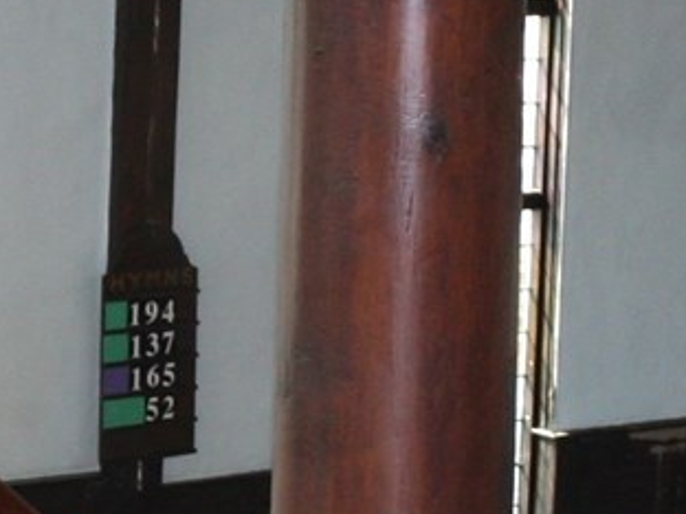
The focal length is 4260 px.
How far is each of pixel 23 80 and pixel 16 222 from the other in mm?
442

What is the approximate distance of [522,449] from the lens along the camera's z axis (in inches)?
577

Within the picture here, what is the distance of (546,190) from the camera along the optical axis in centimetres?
1460

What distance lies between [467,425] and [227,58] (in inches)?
344

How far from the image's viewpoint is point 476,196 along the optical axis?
466 cm

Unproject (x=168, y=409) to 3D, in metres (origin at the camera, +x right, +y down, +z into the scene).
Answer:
(-0.55, 0.48, 13.30)

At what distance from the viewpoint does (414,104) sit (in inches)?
182

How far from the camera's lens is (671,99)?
14.8m

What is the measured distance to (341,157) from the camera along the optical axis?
15.2 ft

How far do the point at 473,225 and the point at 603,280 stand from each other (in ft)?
33.1

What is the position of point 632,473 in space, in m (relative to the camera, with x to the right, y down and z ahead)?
(1.01, 0.75, 14.84)

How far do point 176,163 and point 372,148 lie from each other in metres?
8.69

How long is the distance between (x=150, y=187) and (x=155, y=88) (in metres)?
0.31

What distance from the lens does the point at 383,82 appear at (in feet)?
15.1

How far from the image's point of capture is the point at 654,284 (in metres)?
14.9

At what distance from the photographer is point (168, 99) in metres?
13.2

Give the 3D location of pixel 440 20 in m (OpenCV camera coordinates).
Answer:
(0.11, -0.26, 4.60)

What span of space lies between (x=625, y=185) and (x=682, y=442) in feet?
3.13
